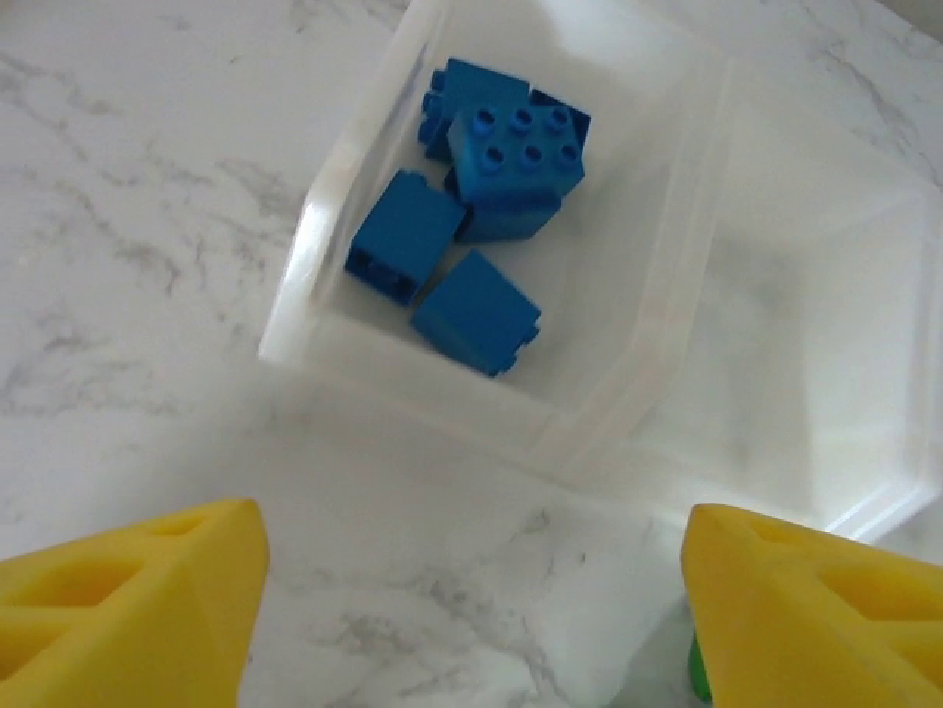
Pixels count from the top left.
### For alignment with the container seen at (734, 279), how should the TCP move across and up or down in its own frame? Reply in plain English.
Go 13.9 cm right and 4.7 cm down.

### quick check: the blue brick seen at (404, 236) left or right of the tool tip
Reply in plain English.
Left for the blue brick seen at (404, 236).

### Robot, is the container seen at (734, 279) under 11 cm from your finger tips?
No.

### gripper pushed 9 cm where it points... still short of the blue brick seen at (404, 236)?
Yes.

